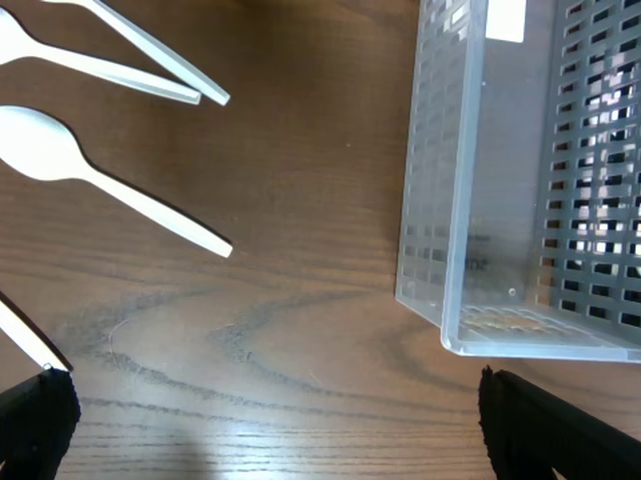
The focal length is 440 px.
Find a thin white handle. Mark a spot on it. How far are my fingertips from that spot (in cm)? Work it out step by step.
Where the fingertips would meet: at (269, 394), depth ~ 9.5 cm
Thin white handle: at (138, 200), depth ~ 27.1 cm
Forward = object depth - fingertip depth = 27.1 - 9.5 = 17.6 cm
Right of the fingertips ~ -8.4 cm
Down from the fingertips ~ -5.9 cm
Distance = sqrt(forward**2 + right**2 + down**2) = sqrt(17.6**2 + (-8.4)**2 + (-5.9)**2) = 20.4 cm
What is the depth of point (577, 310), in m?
0.276
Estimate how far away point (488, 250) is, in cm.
30.9
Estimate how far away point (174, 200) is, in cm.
27.4
